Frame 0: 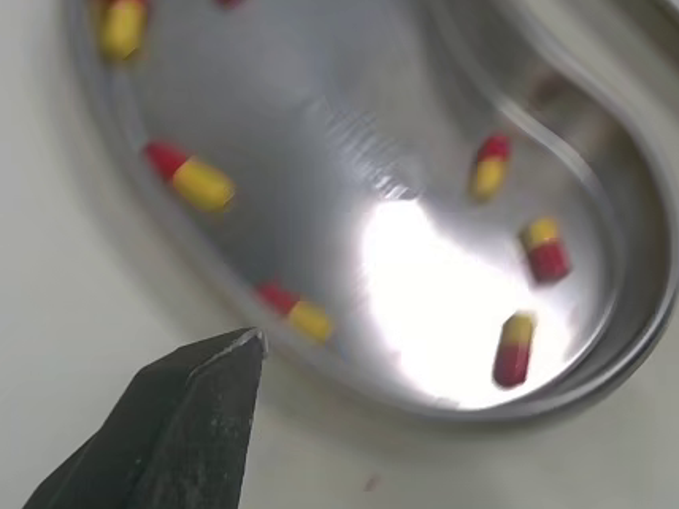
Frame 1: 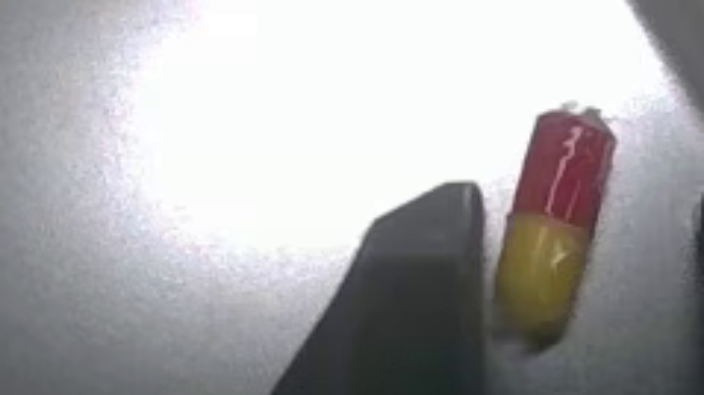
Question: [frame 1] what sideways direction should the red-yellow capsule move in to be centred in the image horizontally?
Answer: Left

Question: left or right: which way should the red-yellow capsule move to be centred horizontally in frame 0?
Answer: Right

